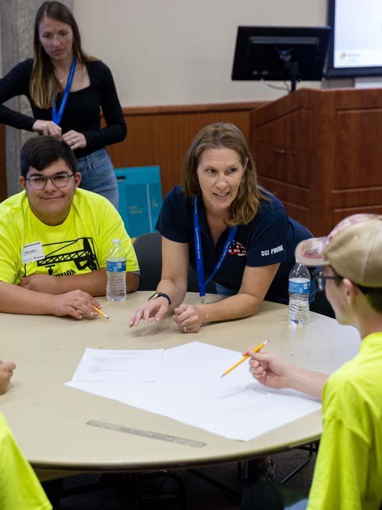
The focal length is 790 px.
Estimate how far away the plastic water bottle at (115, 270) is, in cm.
295.5
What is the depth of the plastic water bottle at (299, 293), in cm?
271.5
